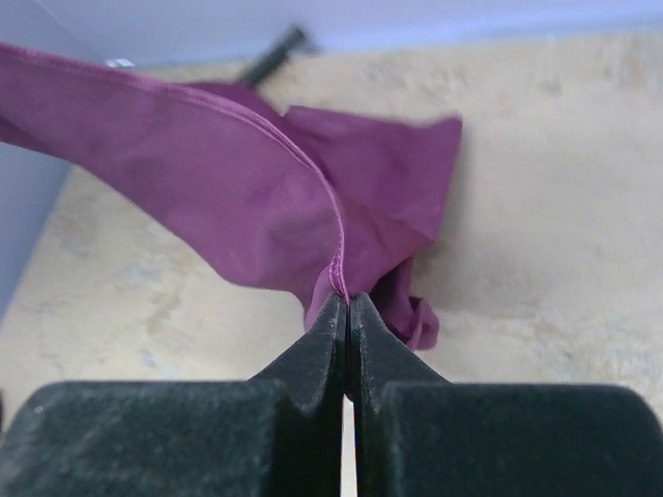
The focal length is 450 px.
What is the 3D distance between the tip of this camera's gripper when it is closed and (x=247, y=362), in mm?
374

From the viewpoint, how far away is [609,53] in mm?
465

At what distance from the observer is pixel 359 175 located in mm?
493

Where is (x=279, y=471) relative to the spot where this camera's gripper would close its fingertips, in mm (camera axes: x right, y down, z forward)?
(-10, 1, -112)

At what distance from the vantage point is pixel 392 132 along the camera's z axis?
20.39 inches

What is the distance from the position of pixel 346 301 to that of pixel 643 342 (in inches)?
13.68

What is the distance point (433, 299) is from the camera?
1.449 feet

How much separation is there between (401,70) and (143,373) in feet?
1.592

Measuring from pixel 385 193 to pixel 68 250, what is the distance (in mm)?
486

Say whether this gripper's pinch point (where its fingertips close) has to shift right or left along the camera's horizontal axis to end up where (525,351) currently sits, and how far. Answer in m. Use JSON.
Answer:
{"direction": "right", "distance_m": 0.168}

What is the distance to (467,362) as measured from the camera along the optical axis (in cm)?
40.7

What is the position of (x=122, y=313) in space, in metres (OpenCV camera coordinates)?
(-0.268, 0.083, 0.589)

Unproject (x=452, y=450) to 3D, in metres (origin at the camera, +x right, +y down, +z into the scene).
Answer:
(0.008, 0.014, 0.030)

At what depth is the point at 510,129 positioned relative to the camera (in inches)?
18.78

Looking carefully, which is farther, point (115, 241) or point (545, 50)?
point (115, 241)

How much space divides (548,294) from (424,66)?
31.8 centimetres

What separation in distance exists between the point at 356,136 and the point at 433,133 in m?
0.087

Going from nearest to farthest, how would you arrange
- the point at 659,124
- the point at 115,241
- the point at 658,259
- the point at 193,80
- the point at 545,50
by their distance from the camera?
the point at 658,259
the point at 659,124
the point at 545,50
the point at 115,241
the point at 193,80

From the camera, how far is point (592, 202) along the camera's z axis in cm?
41.7

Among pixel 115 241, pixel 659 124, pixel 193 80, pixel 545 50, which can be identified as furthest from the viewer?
pixel 193 80

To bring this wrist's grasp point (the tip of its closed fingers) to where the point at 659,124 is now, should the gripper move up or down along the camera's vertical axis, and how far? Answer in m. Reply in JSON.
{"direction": "up", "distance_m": 0.138}

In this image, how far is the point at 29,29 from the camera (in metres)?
0.721

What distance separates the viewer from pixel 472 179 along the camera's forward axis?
18.61 inches

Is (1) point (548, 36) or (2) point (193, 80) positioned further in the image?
(2) point (193, 80)

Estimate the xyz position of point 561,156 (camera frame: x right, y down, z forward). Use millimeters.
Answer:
(234, -93, 444)

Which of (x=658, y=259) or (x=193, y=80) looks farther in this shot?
(x=193, y=80)

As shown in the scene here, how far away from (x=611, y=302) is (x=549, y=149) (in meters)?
0.168
